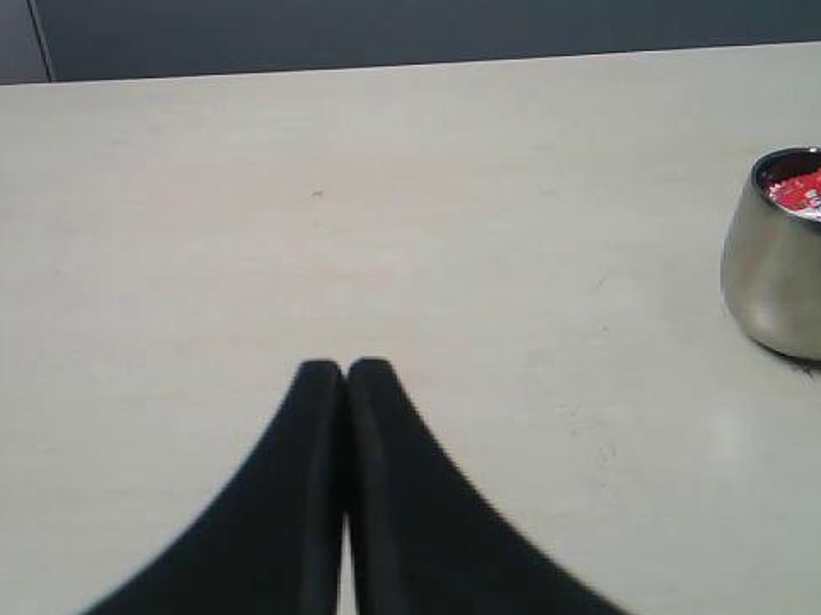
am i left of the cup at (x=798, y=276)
Yes
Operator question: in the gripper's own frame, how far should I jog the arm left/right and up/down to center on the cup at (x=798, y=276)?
Move 20.2cm to the right and 9.0cm down.
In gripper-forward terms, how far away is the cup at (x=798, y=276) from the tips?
23.5cm ahead.
